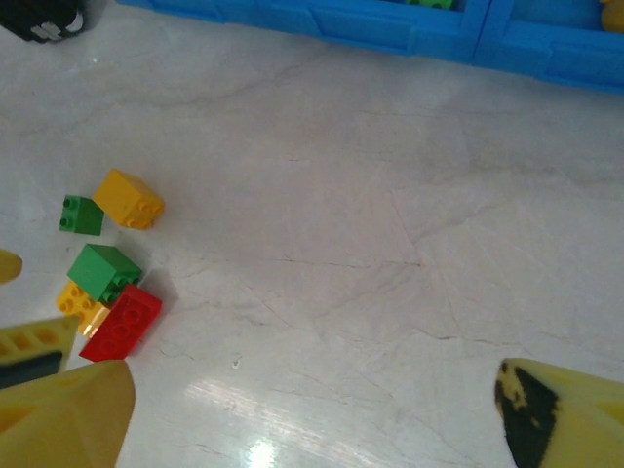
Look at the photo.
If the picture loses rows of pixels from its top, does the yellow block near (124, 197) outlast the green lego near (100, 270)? no
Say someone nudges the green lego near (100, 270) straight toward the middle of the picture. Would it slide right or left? right
